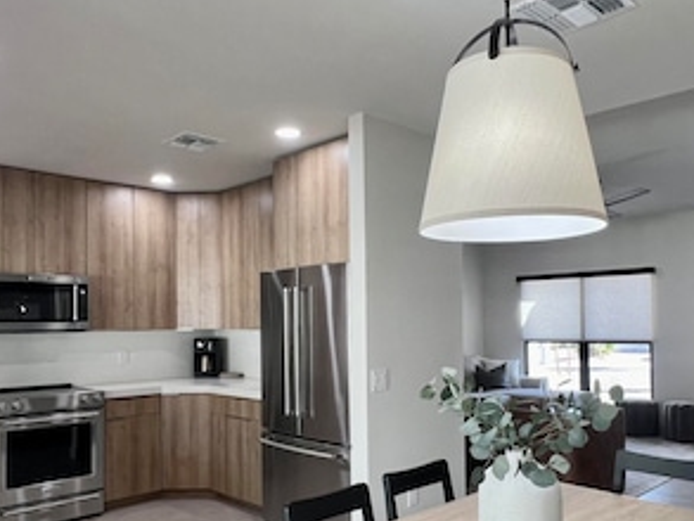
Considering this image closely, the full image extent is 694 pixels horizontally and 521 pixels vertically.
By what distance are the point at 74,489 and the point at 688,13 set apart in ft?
14.9

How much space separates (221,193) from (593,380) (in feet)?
17.8

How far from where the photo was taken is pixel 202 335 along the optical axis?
5974mm

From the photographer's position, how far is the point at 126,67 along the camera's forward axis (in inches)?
117

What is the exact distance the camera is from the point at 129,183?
5.25 metres

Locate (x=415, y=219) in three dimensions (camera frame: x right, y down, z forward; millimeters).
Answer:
(427, -237, 3998)

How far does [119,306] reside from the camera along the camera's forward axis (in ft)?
17.0

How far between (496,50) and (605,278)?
23.8ft

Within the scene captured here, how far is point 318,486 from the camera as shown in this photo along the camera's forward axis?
3806 mm

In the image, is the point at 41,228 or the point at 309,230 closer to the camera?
the point at 309,230

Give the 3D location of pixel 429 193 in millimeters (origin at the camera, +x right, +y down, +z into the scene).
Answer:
(203, -157, 1578)

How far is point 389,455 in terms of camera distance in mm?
3603

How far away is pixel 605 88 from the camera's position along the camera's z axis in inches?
128

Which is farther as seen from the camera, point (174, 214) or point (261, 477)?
point (174, 214)

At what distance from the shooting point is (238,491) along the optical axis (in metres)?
4.67

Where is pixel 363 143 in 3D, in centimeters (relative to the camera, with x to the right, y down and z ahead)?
(9, -63, 362)

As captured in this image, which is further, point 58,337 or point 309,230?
point 58,337

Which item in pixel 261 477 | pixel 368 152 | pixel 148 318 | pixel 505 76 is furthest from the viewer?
pixel 148 318

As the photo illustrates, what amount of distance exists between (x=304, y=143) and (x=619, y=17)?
6.81 ft

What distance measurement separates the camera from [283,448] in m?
4.09

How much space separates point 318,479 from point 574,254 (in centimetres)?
573

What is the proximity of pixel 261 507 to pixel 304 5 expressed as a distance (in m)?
3.45

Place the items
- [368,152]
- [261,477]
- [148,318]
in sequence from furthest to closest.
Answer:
[148,318]
[261,477]
[368,152]
